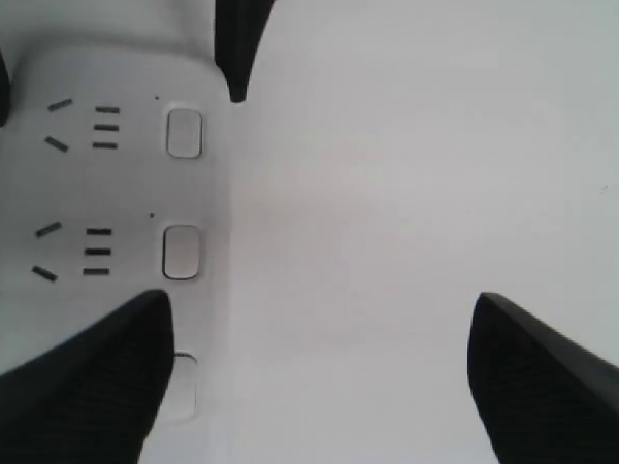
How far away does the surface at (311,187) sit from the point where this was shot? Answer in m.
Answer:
approximately 0.210 m
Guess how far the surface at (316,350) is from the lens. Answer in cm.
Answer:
approximately 19.8 cm
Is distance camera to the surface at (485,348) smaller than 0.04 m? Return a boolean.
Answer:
false
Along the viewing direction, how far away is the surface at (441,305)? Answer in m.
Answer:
approximately 0.214 m
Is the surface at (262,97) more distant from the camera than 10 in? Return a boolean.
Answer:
false
